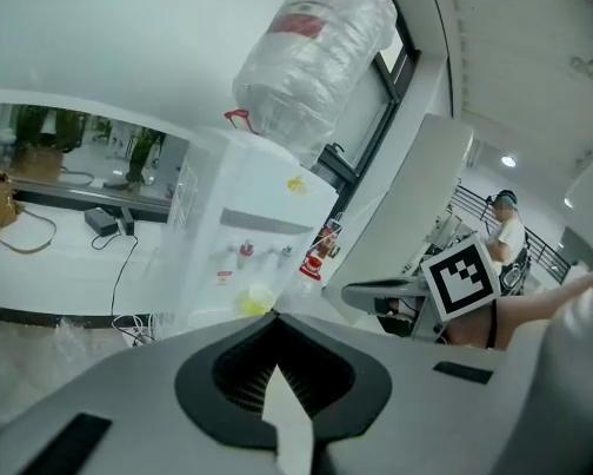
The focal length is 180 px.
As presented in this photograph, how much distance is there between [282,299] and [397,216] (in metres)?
1.07

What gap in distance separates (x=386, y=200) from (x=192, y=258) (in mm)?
1458

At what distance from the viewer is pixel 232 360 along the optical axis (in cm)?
6.3

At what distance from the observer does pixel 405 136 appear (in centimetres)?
126.1

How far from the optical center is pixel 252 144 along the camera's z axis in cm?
23.1

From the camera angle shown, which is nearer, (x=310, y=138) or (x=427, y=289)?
(x=427, y=289)

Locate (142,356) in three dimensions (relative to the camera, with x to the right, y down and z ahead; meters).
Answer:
(-0.057, 0.047, 0.046)

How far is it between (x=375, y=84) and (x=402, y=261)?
4.551ft

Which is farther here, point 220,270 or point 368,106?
point 368,106

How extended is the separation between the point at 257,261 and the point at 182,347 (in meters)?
0.36

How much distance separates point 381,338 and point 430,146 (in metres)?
1.66

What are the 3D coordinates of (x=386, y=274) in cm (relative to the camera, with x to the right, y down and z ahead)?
(72.1, 29.2, 135.7)

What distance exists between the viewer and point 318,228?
1.462ft

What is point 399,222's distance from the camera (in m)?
1.30

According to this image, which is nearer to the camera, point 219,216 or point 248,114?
point 219,216

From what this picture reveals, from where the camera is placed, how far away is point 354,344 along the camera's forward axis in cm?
7.0

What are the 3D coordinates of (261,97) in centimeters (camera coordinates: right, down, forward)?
(-5.9, -26.1, 27.2)

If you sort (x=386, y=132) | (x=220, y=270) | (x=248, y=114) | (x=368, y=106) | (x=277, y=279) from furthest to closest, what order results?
(x=386, y=132) → (x=368, y=106) → (x=277, y=279) → (x=220, y=270) → (x=248, y=114)

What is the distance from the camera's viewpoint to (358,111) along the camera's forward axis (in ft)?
3.75

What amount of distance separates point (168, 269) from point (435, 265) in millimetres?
515

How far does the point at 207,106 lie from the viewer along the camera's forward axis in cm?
60.1

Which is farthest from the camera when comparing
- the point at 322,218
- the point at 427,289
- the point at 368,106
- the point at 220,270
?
the point at 368,106

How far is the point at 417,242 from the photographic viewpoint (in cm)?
122.9
